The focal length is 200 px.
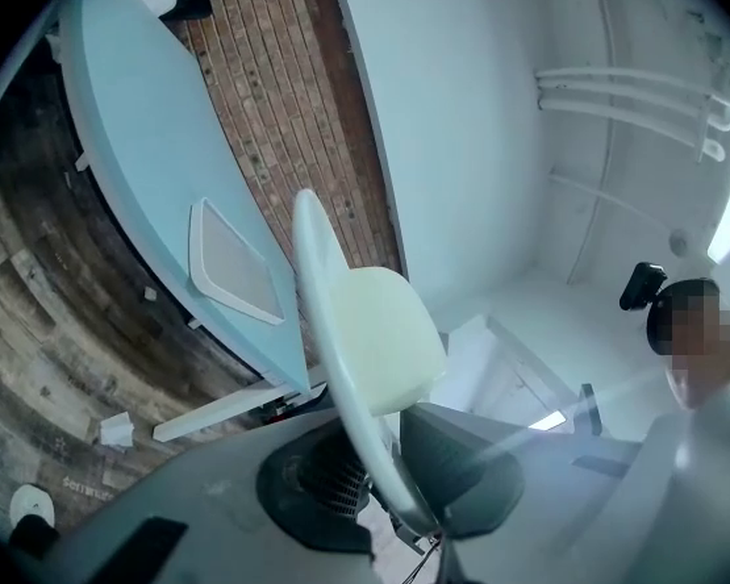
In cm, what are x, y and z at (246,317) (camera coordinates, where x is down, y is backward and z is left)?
(5.2, -39.9, 25.7)

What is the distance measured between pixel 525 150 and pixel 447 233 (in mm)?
930

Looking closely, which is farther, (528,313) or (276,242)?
(528,313)

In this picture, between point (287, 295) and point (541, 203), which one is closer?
point (287, 295)

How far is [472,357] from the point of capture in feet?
7.60

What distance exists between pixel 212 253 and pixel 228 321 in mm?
128

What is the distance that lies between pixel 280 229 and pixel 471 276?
1.48 m

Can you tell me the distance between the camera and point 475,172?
3.461 feet

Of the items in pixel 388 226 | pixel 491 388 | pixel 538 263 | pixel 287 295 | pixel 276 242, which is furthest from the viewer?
pixel 491 388

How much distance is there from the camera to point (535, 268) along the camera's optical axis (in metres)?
1.82

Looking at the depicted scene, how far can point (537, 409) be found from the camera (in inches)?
85.71

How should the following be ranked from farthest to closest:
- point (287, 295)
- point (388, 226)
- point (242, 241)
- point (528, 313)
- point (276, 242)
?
1. point (528, 313)
2. point (388, 226)
3. point (276, 242)
4. point (287, 295)
5. point (242, 241)

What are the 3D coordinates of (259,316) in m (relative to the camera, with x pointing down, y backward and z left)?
(0.055, -0.442, 0.248)

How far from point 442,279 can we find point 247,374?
167.3 cm

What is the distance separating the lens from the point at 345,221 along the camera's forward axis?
113.1cm

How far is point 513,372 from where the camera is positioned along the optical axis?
8.335 ft

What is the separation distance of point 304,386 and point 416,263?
3.385 feet

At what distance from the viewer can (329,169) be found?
3.116 feet

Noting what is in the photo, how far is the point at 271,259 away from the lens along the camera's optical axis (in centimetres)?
80.4

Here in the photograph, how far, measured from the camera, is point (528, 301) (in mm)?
1568

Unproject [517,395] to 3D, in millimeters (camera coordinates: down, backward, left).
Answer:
(1748, -2581, -2597)

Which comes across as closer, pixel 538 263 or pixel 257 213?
pixel 257 213

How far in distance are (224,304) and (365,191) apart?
976 mm
